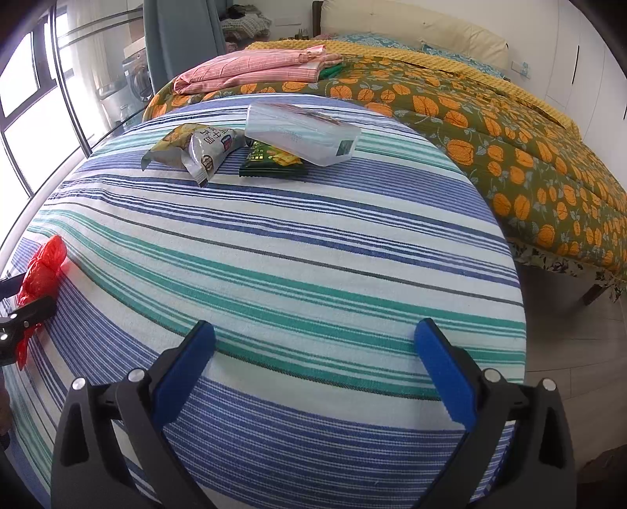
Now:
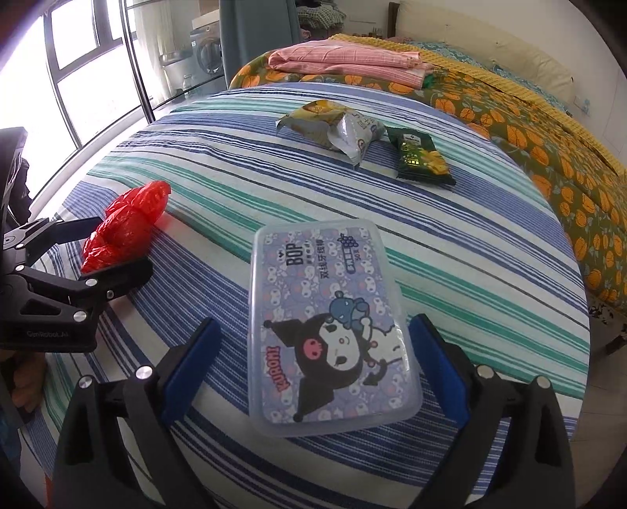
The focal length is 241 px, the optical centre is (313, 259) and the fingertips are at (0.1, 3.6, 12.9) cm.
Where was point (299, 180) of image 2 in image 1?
[155, 210]
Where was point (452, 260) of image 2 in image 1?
[282, 259]
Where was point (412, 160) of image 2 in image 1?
[256, 157]
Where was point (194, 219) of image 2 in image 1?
[83, 262]
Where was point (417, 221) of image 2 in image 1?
[247, 225]
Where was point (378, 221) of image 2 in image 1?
[207, 234]
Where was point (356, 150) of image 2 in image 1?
[200, 167]
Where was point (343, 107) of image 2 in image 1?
[194, 127]
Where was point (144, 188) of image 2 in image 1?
[47, 244]
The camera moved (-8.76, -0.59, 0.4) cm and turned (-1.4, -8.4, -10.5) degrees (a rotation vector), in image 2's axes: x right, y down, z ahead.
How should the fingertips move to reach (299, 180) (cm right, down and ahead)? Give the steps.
Same point in image 1: (155, 210)
Lens distortion: too large to triangulate
Depth ≈ 18.3 cm
Right of the camera ≈ -1.1 cm
Down from the camera ≈ -6.2 cm
From the fingertips = (right, down, depth) - fingertips = (-1.1, -6.2, 18.3) - (0.1, 3.6, 12.9) = (-1.2, -9.8, 5.4) cm
Between the fingers? no
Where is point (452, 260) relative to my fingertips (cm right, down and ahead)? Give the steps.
Same point in image 1: (282, 259)
Lens distortion: too large to triangulate
Depth ≈ 13.6 cm
Right of the camera ≈ 8.9 cm
Down from the camera ≈ 0.1 cm
From the fingertips = (right, down, depth) - fingertips = (8.9, 0.1, 13.6) - (0.1, 3.6, 12.9) = (8.8, -3.5, 0.7) cm
Between the fingers? no
